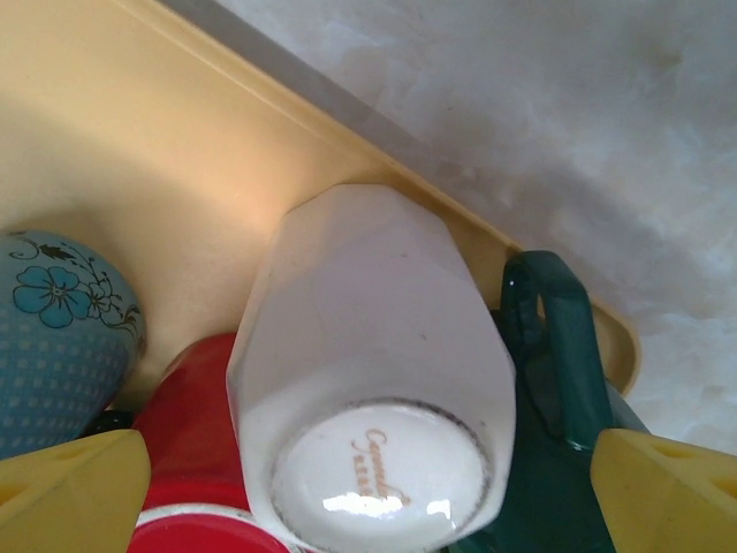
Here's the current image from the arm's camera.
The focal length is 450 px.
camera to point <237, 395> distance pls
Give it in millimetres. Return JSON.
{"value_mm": 96}
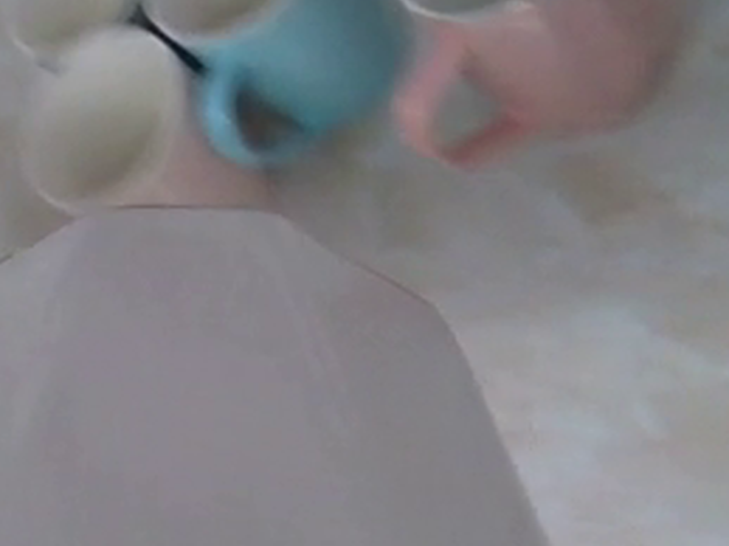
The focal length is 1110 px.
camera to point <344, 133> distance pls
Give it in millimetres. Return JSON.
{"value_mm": 538}
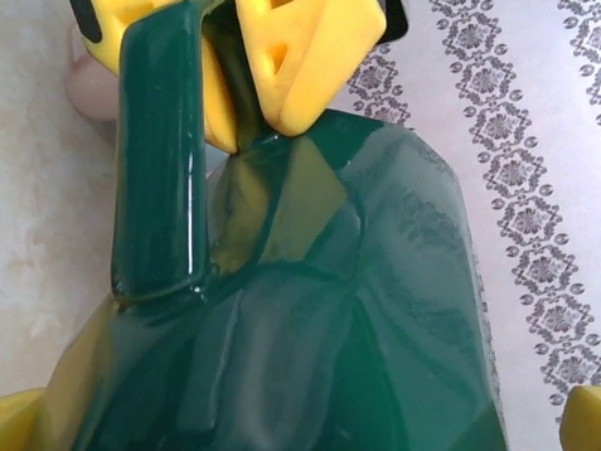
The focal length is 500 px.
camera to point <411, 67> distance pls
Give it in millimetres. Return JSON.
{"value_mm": 640}
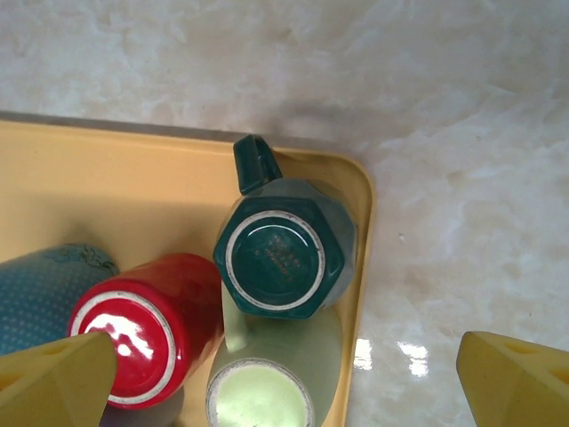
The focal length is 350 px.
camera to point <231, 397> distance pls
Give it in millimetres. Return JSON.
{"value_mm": 176}
